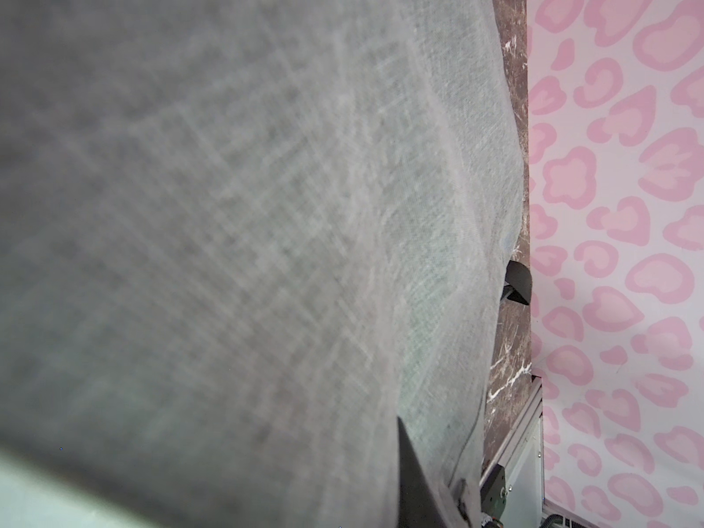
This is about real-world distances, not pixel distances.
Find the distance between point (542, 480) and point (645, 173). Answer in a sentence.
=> The real-world distance between point (542, 480) and point (645, 173) is approximately 580 mm.
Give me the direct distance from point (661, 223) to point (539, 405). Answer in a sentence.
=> The direct distance between point (661, 223) and point (539, 405) works out to 361 mm.
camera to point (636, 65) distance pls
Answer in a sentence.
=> Point (636, 65) has a depth from the camera of 392 mm.
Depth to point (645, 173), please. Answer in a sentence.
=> By my estimate, point (645, 173) is 406 mm from the camera.
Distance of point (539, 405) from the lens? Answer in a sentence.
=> In this image, the depth of point (539, 405) is roughly 558 mm.
